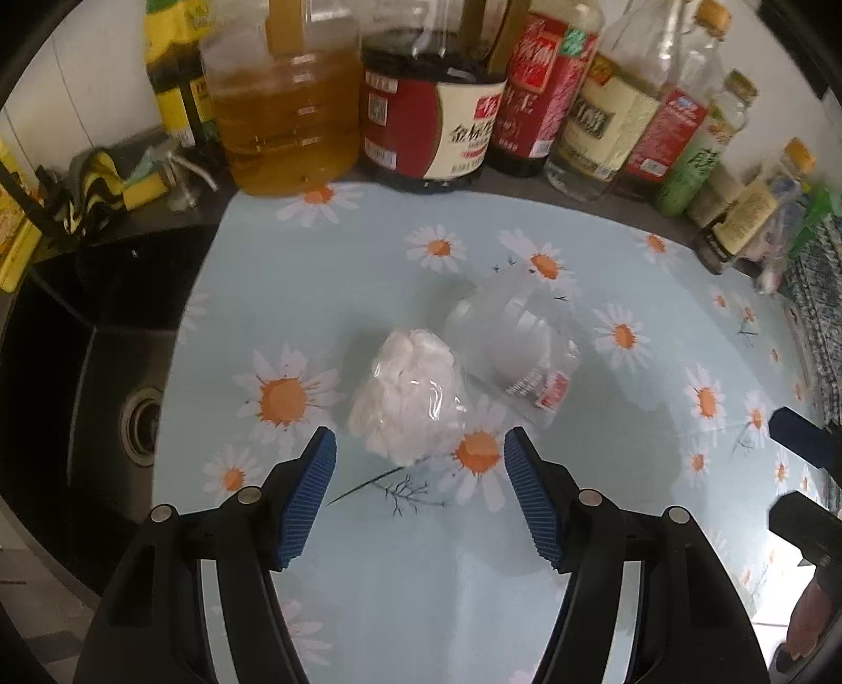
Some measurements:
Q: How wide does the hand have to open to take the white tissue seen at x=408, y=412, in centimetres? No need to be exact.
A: About 5 centimetres
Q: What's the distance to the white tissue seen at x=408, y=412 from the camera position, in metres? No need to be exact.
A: About 0.13 metres
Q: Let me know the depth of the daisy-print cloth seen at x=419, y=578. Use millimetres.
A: About 134 millimetres
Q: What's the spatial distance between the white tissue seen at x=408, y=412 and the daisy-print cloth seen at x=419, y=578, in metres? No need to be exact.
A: About 0.09 metres
